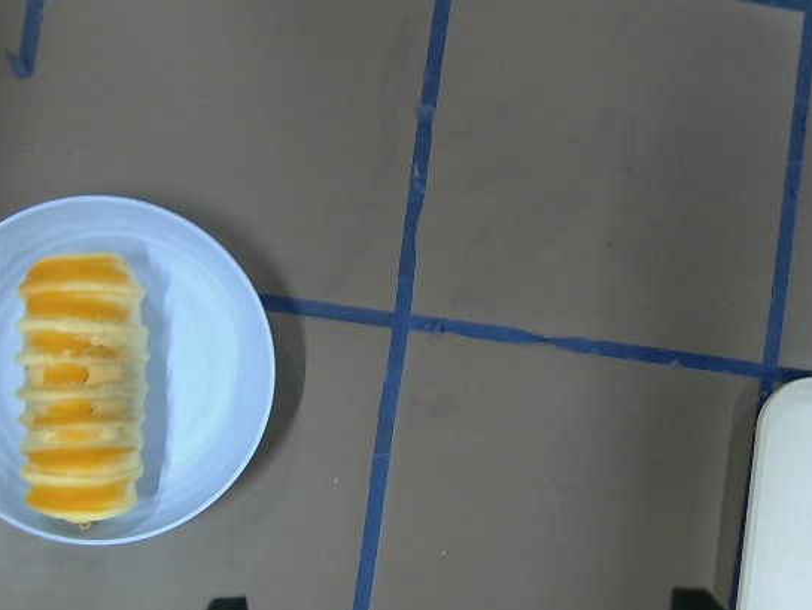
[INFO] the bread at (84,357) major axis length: 0.150 m.
